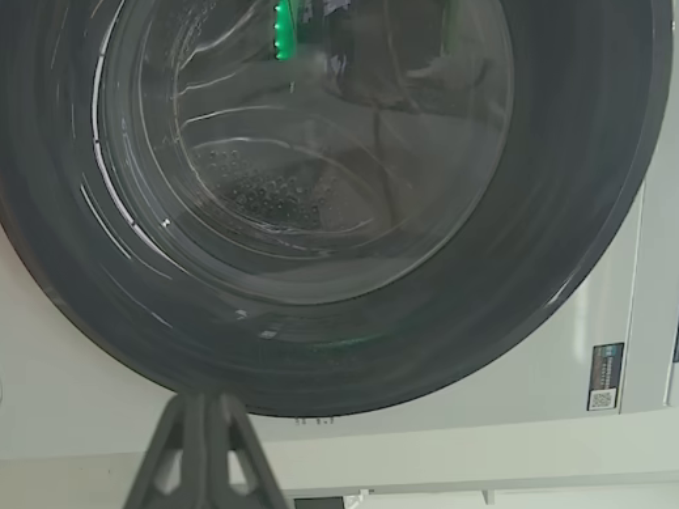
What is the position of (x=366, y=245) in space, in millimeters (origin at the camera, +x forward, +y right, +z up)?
(492, 19, 7)

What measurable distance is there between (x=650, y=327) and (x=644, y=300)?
0.072 ft

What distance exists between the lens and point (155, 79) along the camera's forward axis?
0.445 metres

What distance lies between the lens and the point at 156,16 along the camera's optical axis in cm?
42.6

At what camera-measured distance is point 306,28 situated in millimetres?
442

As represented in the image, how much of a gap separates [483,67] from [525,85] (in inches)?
1.28

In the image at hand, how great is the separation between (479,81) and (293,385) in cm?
23.5

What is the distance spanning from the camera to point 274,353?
1.497 feet

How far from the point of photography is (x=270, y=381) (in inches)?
17.59

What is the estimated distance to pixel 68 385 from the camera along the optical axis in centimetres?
49.1

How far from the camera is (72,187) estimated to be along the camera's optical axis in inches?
16.56

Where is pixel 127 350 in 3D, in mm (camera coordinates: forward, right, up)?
(435, -148, -67)

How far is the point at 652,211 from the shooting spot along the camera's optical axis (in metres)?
0.442

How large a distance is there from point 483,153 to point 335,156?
98mm

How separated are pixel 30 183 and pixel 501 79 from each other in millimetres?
317

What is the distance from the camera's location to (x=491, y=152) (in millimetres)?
471

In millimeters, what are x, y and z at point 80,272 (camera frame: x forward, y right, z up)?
(423, -178, -12)
